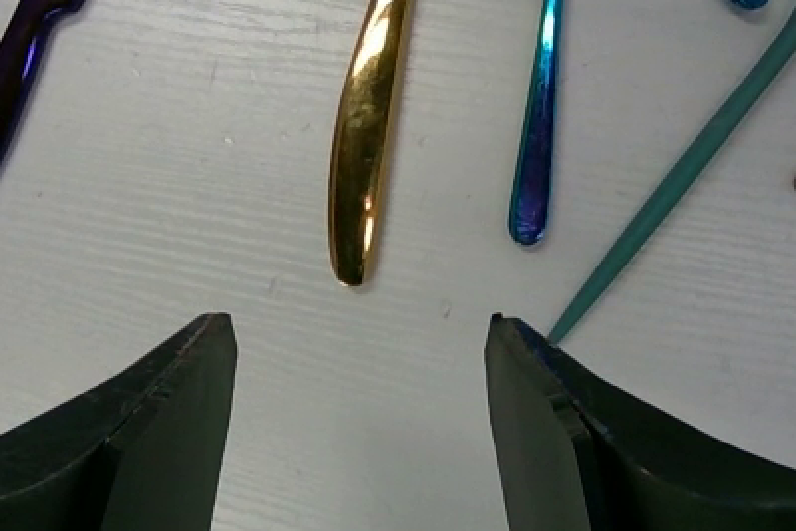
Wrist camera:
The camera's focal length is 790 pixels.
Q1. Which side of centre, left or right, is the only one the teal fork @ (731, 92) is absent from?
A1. left

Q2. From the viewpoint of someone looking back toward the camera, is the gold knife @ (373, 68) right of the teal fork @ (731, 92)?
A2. yes

